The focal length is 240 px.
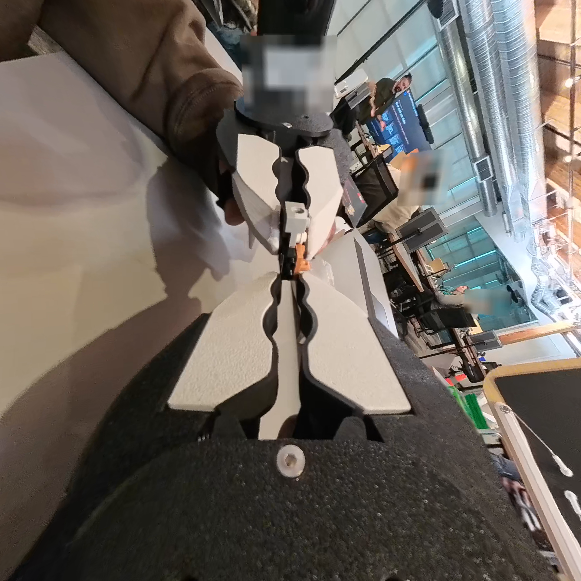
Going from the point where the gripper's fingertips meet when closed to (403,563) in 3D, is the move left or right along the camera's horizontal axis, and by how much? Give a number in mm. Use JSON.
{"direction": "right", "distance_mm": 18}

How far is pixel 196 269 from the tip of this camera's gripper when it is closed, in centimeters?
11.9

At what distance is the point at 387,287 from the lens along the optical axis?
4.464 m

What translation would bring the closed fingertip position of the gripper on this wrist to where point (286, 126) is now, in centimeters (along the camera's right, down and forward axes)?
(-0.2, -10.6, 2.5)

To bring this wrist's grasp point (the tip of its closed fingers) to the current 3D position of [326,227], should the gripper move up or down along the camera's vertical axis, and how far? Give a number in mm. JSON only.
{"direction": "up", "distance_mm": 28}

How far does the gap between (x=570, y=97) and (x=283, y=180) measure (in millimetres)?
5326

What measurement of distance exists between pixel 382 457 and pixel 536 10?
616.3cm

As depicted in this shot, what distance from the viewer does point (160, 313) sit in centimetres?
18.2

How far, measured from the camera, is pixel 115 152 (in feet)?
0.676

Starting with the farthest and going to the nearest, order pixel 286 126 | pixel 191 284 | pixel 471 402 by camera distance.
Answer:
pixel 471 402
pixel 191 284
pixel 286 126

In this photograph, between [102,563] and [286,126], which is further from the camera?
[286,126]

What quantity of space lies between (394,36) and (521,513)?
23.960ft

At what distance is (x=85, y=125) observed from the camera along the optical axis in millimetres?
195

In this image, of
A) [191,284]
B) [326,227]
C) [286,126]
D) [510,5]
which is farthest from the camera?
[510,5]

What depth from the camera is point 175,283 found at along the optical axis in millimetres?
202

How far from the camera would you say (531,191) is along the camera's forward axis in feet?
15.296

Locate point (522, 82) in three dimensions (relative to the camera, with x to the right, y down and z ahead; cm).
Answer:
(334.0, -299.9, 351.4)

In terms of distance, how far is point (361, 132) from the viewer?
152.23 inches

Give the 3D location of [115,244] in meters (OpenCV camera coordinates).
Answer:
(-0.127, -0.033, 0.176)

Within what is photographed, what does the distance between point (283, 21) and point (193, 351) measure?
0.653 feet

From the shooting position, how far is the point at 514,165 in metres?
4.877

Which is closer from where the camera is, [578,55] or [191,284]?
[191,284]

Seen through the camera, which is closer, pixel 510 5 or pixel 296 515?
pixel 296 515

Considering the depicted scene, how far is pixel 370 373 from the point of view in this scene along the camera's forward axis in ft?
0.241

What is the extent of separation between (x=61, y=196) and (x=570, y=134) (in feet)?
18.214

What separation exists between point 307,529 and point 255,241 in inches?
11.83

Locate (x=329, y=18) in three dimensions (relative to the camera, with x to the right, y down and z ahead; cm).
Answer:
(2.4, -16.6, 14.9)
